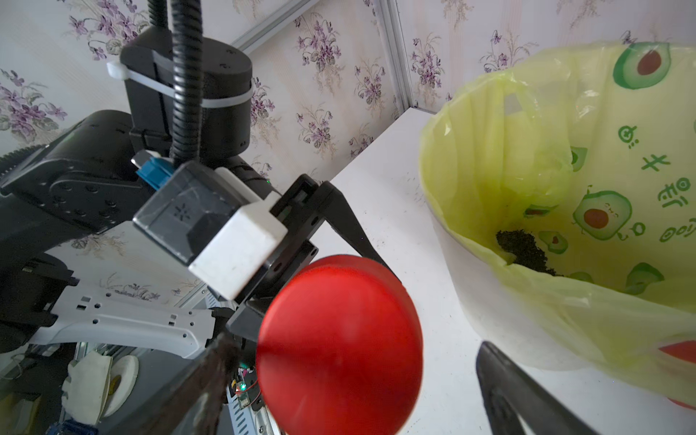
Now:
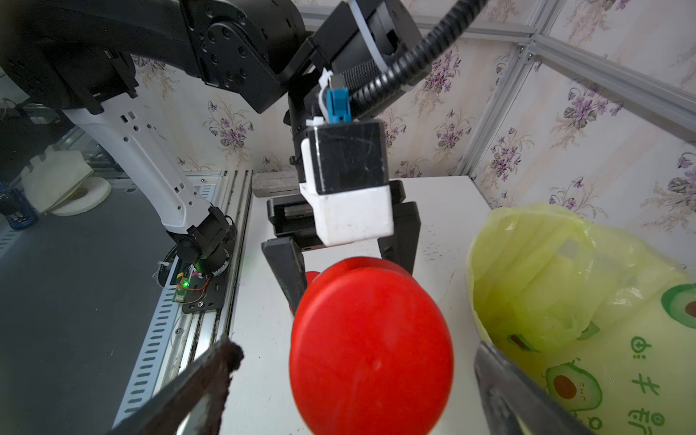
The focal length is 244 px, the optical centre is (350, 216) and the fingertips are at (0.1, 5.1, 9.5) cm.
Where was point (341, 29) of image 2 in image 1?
[148, 102]
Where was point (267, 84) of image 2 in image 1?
[134, 196]
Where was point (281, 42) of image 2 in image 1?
[123, 153]
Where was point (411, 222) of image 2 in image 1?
[333, 199]
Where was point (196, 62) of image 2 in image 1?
[73, 225]
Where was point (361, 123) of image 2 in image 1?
[171, 180]
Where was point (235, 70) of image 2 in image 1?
[103, 206]
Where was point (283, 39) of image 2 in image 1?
[123, 148]
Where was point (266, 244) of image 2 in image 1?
[235, 323]
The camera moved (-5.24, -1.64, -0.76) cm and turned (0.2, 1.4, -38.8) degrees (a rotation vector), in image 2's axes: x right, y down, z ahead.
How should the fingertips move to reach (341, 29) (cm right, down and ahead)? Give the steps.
Match in image 1: (148, 102)
Lens distortion: small
Corrected for the turn = (148, 102) rotated by (-0.2, -1.4, 38.8) degrees = (257, -3)
Parallax in x = 257 - 341 = -84 px
Pixels from centre = 257 - 350 = -93 px
Depth = (focal length * move right - pixels from centre * move ahead) / parallax = (244 * (-5.24) - (-93) * (-0.76)) / (-84) = (-1278.56 - 70.68) / (-84) = -1349.24 / (-84) = 16.1 cm
Right of the camera ~ -0.6 cm
Down from the camera ~ -11.5 cm
Offset = (right, down, depth) - fingertips = (-0.6, -11.5, 16.1) - (0.1, 5.1, 9.5) = (-0.7, -16.6, 6.6) cm
Between the fingers? no
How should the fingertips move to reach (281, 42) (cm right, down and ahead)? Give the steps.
Match in image 1: (123, 153)
Lens distortion: small
Corrected for the turn = (123, 153) rotated by (-0.2, -1.4, 38.8) degrees = (204, 20)
Parallax in x = 204 - 281 = -77 px
Pixels from centre = 204 - 350 = -146 px
Depth = (focal length * move right - pixels from centre * move ahead) / parallax = (244 * (-5.24) - (-146) * (-0.76)) / (-77) = (-1278.56 - 110.96) / (-77) = -1389.52 / (-77) = 18.0 cm
Right of the camera ~ -5.2 cm
Down from the camera ~ -11.9 cm
Offset = (right, down, depth) - fingertips = (-5.2, -11.9, 18.0) - (0.1, 5.1, 9.5) = (-5.3, -17.0, 8.5) cm
Between the fingers? no
